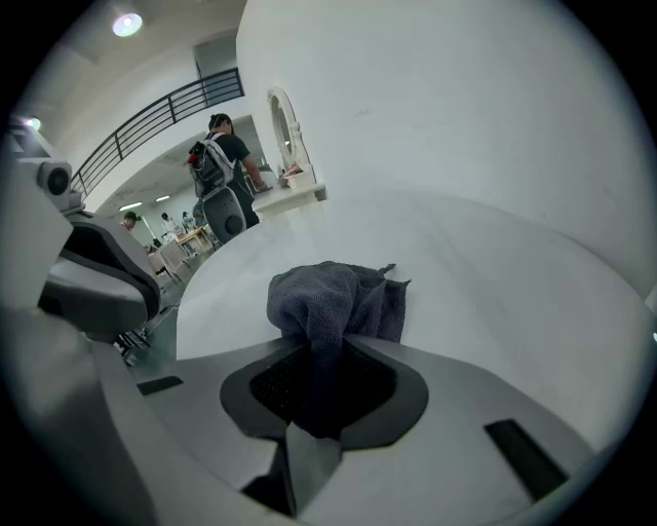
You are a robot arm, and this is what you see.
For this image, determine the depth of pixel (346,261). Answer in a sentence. From where the picture was taken, pixel (346,261) is about 21.1cm away.
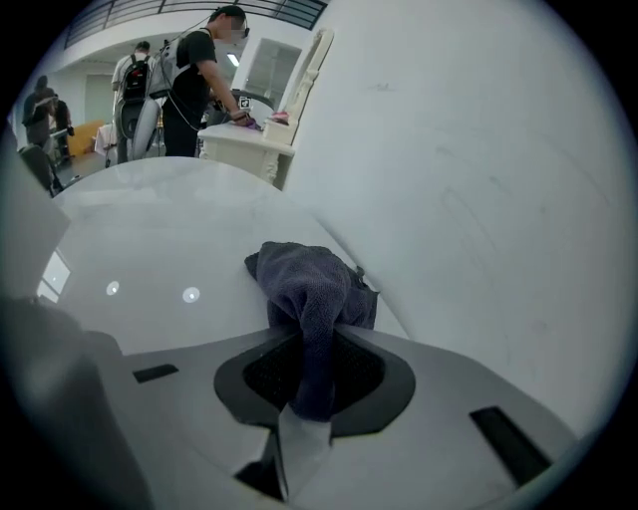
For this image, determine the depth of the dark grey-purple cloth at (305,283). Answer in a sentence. From where the picture was taken, the dark grey-purple cloth at (305,283) is about 10.0cm away.
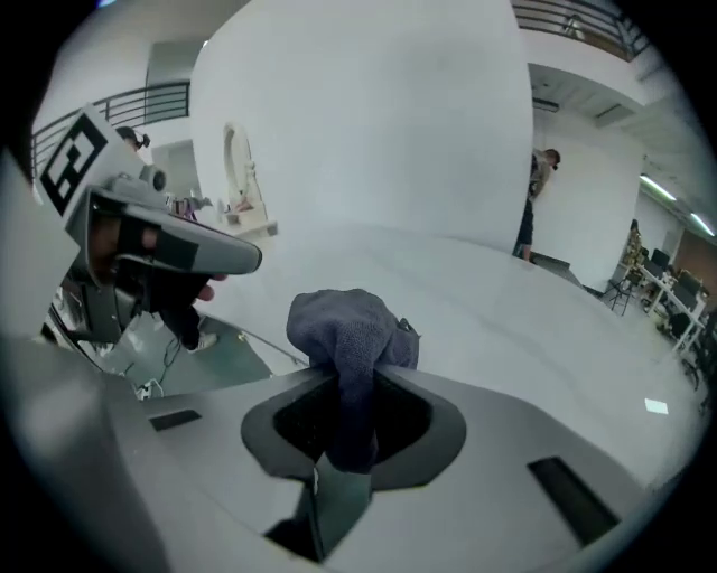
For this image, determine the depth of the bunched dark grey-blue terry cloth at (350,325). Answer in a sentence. From where the picture was taken, the bunched dark grey-blue terry cloth at (350,325) is about 9.8cm away.
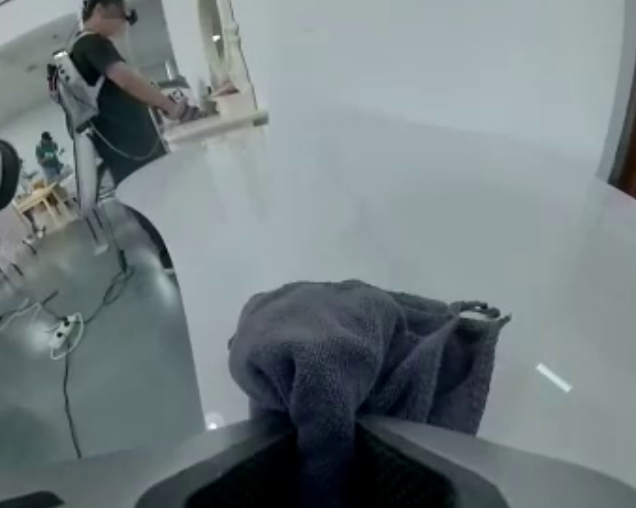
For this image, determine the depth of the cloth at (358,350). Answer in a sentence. From where the picture was taken, the cloth at (358,350) is about 9.7cm away.
